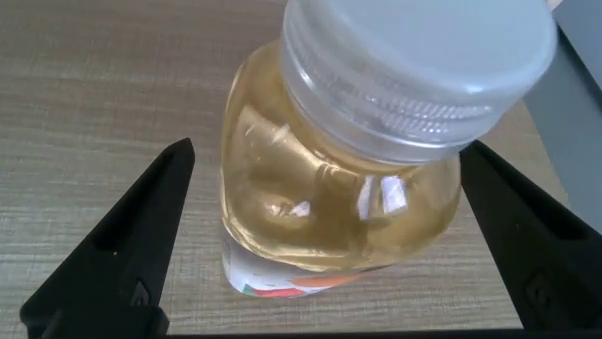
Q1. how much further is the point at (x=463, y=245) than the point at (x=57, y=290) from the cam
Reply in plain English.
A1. Roughly 0.178 m farther from the camera.

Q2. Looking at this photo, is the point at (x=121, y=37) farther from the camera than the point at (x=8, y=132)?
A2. yes

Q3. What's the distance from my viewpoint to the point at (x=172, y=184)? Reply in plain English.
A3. It's about 0.101 m away.

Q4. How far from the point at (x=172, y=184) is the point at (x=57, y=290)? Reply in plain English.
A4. 0.042 m

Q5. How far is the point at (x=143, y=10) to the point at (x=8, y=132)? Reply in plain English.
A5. Just about 0.138 m.

